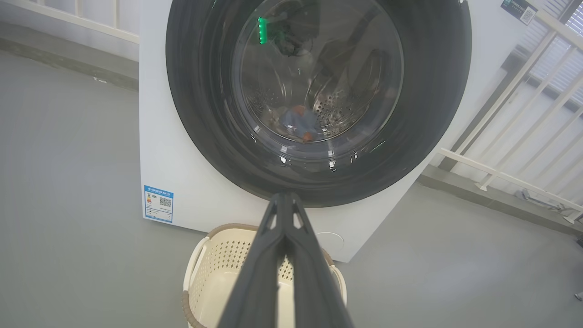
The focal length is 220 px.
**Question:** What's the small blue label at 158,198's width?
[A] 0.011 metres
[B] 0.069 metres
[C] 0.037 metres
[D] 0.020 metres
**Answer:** [B] 0.069 metres

